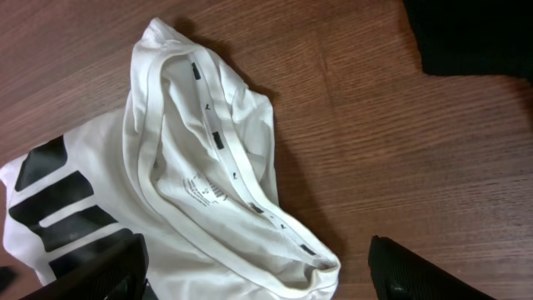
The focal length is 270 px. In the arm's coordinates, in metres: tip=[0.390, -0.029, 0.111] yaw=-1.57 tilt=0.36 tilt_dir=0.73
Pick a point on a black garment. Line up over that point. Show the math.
Black garment: pixel (472, 32)
Where the gripper would land: (302, 169)
Error right in the picture: about 0.102 m
Error up in the picture: about 0.094 m
Picture right, in the arm's axes = (cos(yaw), sin(yaw)) = (cos(-1.57), sin(-1.57)) = (0.001, -1.000)
Picture up, in the arm's axes = (-sin(yaw), cos(yaw)) = (1.000, 0.001)
Move = error right * picture right + error up * picture up = 0.102 * (0.001, -1.000) + 0.094 * (1.000, 0.001) = (0.094, -0.102) m
New position = tip + move = (0.390, -0.029) + (0.094, -0.102) = (0.484, -0.131) m
Distance to move = sqrt(0.094^2 + (-0.102)^2) = 0.139 m
Already lined up (within 0.02 m)? 0.139 >= 0.02, so no
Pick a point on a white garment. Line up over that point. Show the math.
White garment: pixel (171, 158)
Where the gripper would land: (302, 169)
Error right in the picture: about -0.090 m
Error up in the picture: about 0.011 m
Picture right, in the arm's axes = (cos(yaw), sin(yaw)) = (cos(-1.57), sin(-1.57)) = (0.001, -1.000)
Picture up, in the arm's axes = (-sin(yaw), cos(yaw)) = (1.000, 0.001)
Move = error right * picture right + error up * picture up = -0.090 * (0.001, -1.000) + 0.011 * (1.000, 0.001) = (0.011, 0.090) m
New position = tip + move = (0.390, -0.029) + (0.011, 0.090) = (0.401, 0.061) m
Distance to move = sqrt(0.011^2 + 0.090^2) = 0.091 m
Already lined up (within 0.02 m)? 0.091 >= 0.02, so no
